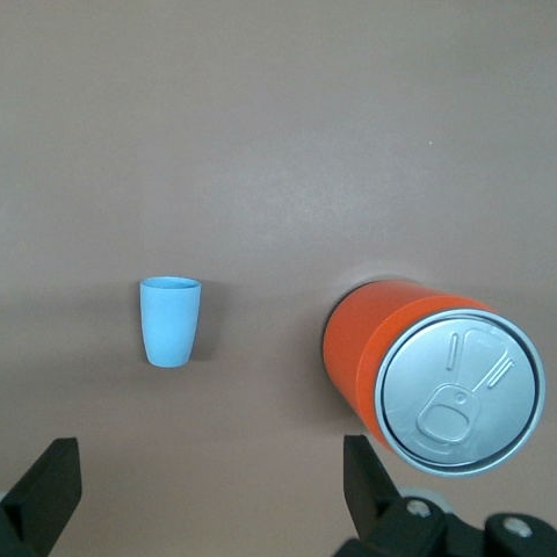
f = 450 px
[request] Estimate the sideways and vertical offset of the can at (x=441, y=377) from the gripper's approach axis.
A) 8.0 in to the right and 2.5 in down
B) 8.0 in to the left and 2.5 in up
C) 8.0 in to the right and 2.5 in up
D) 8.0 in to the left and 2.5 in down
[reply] A
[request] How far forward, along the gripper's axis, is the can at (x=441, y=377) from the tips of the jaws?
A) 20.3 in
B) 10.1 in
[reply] B
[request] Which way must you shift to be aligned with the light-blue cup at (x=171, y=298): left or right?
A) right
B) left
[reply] B
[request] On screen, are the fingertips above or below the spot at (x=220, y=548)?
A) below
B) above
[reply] B
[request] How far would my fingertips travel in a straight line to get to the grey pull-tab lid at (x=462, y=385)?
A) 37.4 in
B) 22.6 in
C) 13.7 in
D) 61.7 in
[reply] C
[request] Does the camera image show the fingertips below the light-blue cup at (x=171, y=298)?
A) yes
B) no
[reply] A
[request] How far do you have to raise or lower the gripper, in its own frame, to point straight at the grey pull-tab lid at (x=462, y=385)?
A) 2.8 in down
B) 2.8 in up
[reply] A
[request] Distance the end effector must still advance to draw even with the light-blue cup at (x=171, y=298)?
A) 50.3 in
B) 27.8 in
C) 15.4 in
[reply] C
